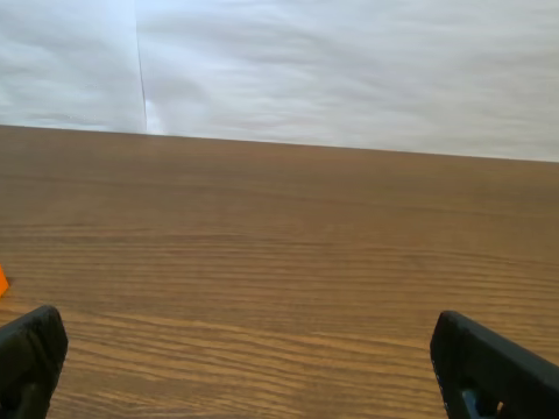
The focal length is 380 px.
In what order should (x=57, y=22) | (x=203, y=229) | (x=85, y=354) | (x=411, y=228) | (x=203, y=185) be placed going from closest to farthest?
(x=85, y=354)
(x=203, y=229)
(x=411, y=228)
(x=203, y=185)
(x=57, y=22)

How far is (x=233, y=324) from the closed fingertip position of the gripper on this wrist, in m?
0.223

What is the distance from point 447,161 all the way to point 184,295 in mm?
478

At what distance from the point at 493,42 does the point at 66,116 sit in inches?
26.16

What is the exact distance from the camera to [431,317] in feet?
1.109

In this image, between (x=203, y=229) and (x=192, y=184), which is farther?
(x=192, y=184)

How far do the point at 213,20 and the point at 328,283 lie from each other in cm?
40.9

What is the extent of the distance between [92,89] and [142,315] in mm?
447

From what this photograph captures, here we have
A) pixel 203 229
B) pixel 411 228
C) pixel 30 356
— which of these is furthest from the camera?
pixel 411 228

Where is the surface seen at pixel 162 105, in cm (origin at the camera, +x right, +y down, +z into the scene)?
(-19.1, -17.0, 61.0)

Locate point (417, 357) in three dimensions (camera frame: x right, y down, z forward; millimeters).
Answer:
(105, 114, 300)

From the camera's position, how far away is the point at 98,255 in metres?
0.369

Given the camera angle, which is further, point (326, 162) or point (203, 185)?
point (326, 162)

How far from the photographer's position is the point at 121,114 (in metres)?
0.620

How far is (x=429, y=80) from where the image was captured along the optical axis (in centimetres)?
58.3

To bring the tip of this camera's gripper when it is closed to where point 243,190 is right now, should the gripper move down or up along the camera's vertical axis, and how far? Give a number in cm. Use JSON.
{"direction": "up", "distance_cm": 5.7}

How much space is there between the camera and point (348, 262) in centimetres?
39.2

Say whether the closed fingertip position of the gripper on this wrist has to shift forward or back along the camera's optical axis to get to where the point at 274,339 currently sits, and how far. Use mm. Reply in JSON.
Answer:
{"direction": "forward", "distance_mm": 203}

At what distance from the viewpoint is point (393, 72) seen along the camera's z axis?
577 mm

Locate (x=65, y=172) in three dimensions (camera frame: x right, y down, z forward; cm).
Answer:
(-29.6, -5.1, 50.5)

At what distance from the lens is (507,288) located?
38.0 centimetres

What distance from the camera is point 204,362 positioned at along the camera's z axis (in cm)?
27.7

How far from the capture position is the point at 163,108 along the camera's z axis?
0.612m

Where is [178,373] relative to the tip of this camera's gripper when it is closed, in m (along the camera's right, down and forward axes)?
(-0.064, 0.086, 0.169)

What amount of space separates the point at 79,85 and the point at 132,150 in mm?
147

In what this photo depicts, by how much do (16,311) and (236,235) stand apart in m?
0.216

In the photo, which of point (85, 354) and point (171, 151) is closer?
point (85, 354)
